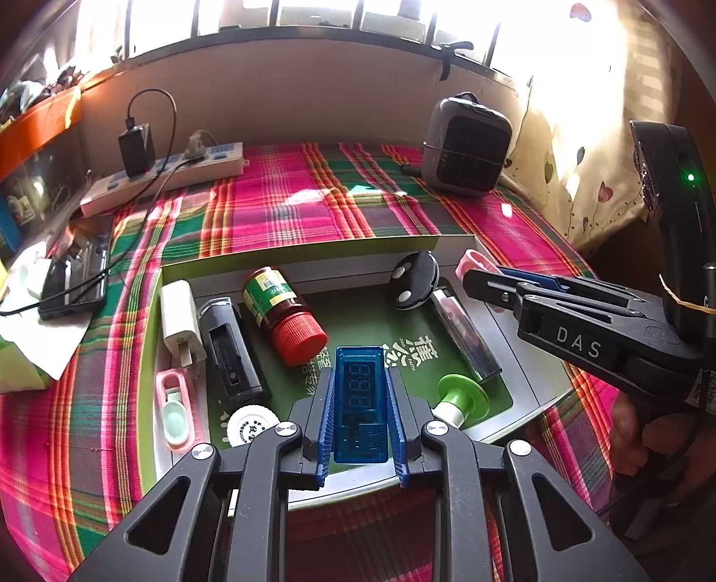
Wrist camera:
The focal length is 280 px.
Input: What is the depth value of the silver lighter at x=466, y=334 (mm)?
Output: 177 mm
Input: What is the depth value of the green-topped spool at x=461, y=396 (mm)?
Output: 132 mm
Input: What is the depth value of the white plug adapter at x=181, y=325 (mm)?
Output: 125 mm
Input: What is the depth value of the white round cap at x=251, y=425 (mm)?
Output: 113 mm
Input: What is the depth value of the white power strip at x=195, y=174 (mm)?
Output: 277 mm
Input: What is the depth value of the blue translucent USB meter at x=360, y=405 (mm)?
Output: 108 mm
